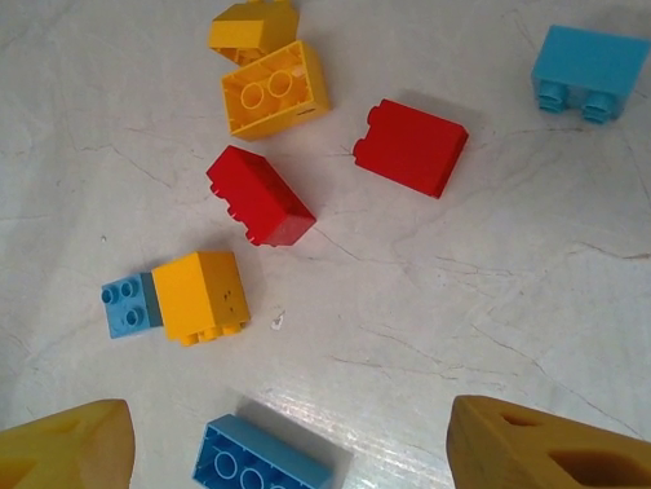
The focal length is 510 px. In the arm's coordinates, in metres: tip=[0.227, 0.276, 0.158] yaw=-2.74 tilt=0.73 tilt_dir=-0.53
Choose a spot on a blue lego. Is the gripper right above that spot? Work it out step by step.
Blue lego: pixel (587, 70)
Going straight down, the gripper lands at: (446, 345)
Error right in the image ~ 0.058 m
Error up in the image ~ 0.098 m
Image right, in the arm's axes = (cos(yaw), sin(yaw)) = (cos(-2.74), sin(-2.74)) = (-0.920, -0.391)
Image up, in the arm's axes = (-sin(yaw), cos(yaw)) = (0.391, -0.920)
Move = error right * image right + error up * image up = 0.058 * (-0.920, -0.391) + 0.098 * (0.391, -0.920) = (-0.015, -0.113) m
Goal = tip + move = (0.227, 0.276) + (-0.015, -0.113) = (0.212, 0.163) m
Length of the move = sqrt((-0.015)**2 + (-0.113)**2) = 0.114 m
Lined up (within 0.02 m)? 0.114 >= 0.02, so no
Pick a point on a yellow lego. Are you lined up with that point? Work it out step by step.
Yellow lego: pixel (199, 287)
Going straight down, the gripper lands at: (446, 345)
Error right in the image ~ -0.110 m
Error up in the image ~ 0.027 m
Image right, in the arm's axes = (cos(yaw), sin(yaw)) = (cos(-2.74), sin(-2.74)) = (-0.920, -0.391)
Image up, in the arm's axes = (-sin(yaw), cos(yaw)) = (0.391, -0.920)
Move = error right * image right + error up * image up = -0.110 * (-0.920, -0.391) + 0.027 * (0.391, -0.920) = (0.112, 0.018) m
Goal = tip + move = (0.227, 0.276) + (0.112, 0.018) = (0.339, 0.294) m
Length of the move = sqrt(0.112**2 + 0.018**2) = 0.113 m
Lined up (within 0.02 m)? 0.113 >= 0.02, so no
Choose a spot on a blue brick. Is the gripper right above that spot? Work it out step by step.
Blue brick: pixel (270, 481)
Going straight down, the gripper lands at: (446, 345)
Error right in the image ~ -0.081 m
Error up in the image ~ -0.065 m
Image right, in the arm's axes = (cos(yaw), sin(yaw)) = (cos(-2.74), sin(-2.74)) = (-0.920, -0.391)
Image up, in the arm's axes = (-sin(yaw), cos(yaw)) = (0.391, -0.920)
Move = error right * image right + error up * image up = -0.081 * (-0.920, -0.391) + (-0.065) * (0.391, -0.920) = (0.049, 0.091) m
Goal = tip + move = (0.227, 0.276) + (0.049, 0.091) = (0.276, 0.367) m
Length of the move = sqrt(0.049**2 + 0.091**2) = 0.103 m
Lined up (within 0.02 m)? 0.103 >= 0.02, so no
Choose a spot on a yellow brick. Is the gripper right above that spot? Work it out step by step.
Yellow brick: pixel (277, 93)
Going straight down, the gripper lands at: (446, 345)
Error right in the image ~ -0.070 m
Error up in the image ~ 0.120 m
Image right, in the arm's axes = (cos(yaw), sin(yaw)) = (cos(-2.74), sin(-2.74)) = (-0.920, -0.391)
Image up, in the arm's axes = (-sin(yaw), cos(yaw)) = (0.391, -0.920)
Move = error right * image right + error up * image up = -0.070 * (-0.920, -0.391) + 0.120 * (0.391, -0.920) = (0.111, -0.083) m
Goal = tip + move = (0.227, 0.276) + (0.111, -0.083) = (0.338, 0.193) m
Length of the move = sqrt(0.111**2 + (-0.083)**2) = 0.139 m
Lined up (within 0.02 m)? 0.139 >= 0.02, so no
